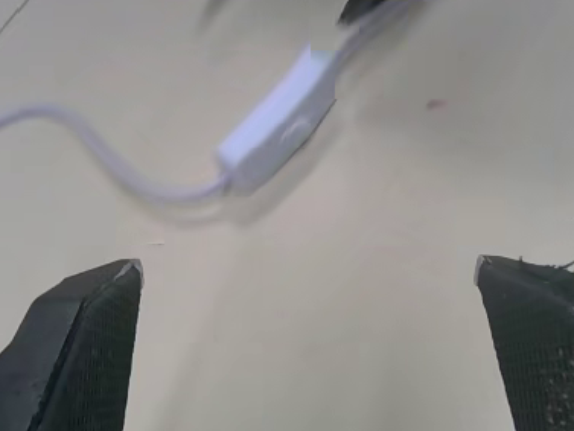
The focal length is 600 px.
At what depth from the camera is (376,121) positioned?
253 mm

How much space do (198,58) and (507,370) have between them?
235 millimetres

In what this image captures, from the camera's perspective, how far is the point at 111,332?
0.083 meters

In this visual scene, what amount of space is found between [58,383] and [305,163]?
7.48 inches

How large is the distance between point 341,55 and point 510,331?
0.642 feet

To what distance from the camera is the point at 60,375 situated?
0.065 metres

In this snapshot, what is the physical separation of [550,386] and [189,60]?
24.9cm

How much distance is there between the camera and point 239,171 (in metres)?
0.222

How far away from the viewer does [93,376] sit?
0.239 ft

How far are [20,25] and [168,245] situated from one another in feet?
0.625

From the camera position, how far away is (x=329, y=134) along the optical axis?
0.826ft

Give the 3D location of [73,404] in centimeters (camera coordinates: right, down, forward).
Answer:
(-2.4, 2.1, 6.6)

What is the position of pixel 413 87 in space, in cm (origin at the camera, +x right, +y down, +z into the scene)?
(5.3, -5.4, 25.8)

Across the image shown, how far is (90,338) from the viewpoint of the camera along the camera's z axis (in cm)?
7.4

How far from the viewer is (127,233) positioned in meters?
0.243

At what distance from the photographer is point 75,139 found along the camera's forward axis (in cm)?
27.7

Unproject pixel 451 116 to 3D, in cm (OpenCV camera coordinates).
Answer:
(6.7, -4.0, 24.9)
